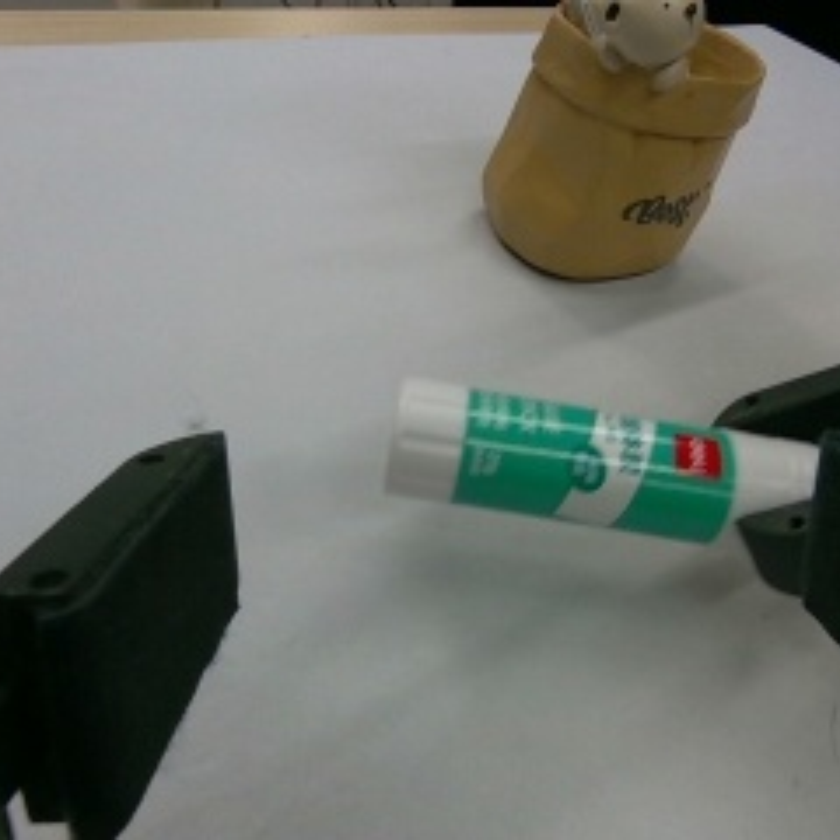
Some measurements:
<question>A person stands in front of the camera, facing it. Which of their hands, right or left, is farther from the glue stick at (558, 463)?</question>
<answer>right</answer>
<question>Does reaching the cup at (621, 159) with the camera take a longer move than reaching the glue stick at (558, 463)?</question>
<answer>yes</answer>
<question>As a diptych made by cutting this image in two, which panel shows the glue stick at (558, 463), right or left?</question>
<answer>right</answer>
<question>Pulled directly away from the camera, would the cup at (621, 159) lead the way ahead of the glue stick at (558, 463)?</question>
<answer>yes</answer>
